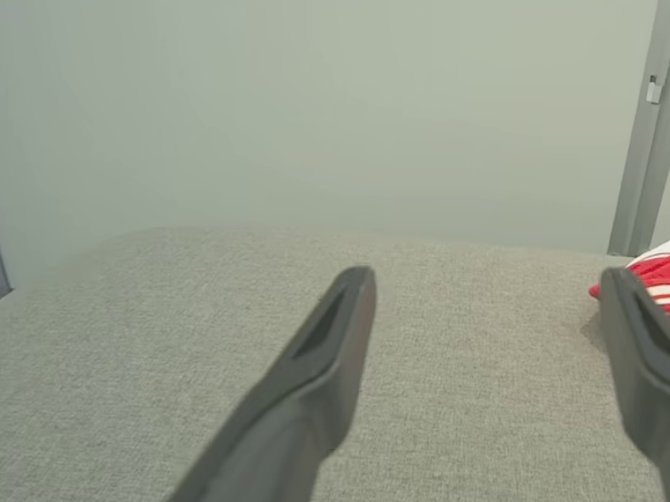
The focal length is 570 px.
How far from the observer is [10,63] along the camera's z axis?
901 mm

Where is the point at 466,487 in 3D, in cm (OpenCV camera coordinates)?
(6.2, 11.3, 26.2)

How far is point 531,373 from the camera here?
330mm

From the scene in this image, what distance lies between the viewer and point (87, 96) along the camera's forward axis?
2.934 ft

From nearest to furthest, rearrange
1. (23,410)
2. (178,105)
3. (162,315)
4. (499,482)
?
1. (499,482)
2. (23,410)
3. (162,315)
4. (178,105)

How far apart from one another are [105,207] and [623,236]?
31.26 inches

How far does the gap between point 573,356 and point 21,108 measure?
0.881 metres

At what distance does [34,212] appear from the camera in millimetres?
1002

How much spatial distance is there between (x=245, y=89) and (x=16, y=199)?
426mm

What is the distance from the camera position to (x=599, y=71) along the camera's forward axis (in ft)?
2.298

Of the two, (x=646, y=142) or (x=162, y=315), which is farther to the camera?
(x=646, y=142)

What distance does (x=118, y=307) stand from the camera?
17.22 inches

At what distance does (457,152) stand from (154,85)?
433 mm

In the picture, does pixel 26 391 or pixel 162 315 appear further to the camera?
pixel 162 315

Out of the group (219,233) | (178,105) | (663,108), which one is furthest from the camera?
(178,105)

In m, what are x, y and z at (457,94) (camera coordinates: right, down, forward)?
(0.167, -0.216, 0.762)

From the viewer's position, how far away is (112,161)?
93.1cm

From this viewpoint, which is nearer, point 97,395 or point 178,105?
point 97,395

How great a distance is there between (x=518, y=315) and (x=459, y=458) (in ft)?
0.472

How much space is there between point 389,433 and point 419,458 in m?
0.023

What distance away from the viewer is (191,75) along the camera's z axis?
0.844 metres

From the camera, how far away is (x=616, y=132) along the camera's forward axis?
2.377 ft

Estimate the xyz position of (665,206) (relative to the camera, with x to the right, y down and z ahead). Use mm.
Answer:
(485, -68, 756)
